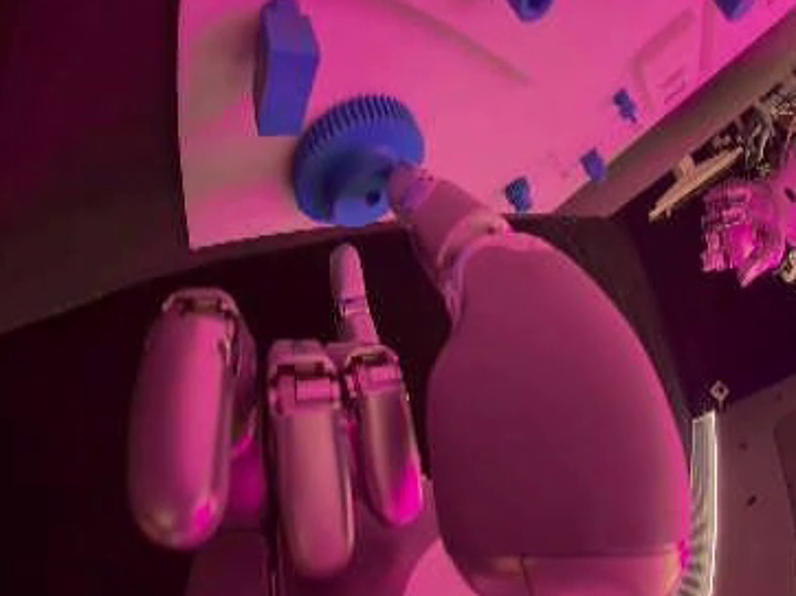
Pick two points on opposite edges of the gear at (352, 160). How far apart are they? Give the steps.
True span ≈ 5.5 cm
Edges: (311, 219), (395, 100)
Span in pixels = √((395 - 311)² + (219 - 100)²) = 146 px
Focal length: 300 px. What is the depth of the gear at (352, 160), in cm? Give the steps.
Depth = focal length × true span / span in pixels = 300 × 5.5 / 146 = 11.3 cm
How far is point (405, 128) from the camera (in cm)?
11.1
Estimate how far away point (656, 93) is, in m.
0.171
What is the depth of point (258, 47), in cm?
6.3
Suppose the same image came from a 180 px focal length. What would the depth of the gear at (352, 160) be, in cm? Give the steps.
Depth = focal length × true span / span in pixels = 180 × 5.5 / 146 = 6.8 cm
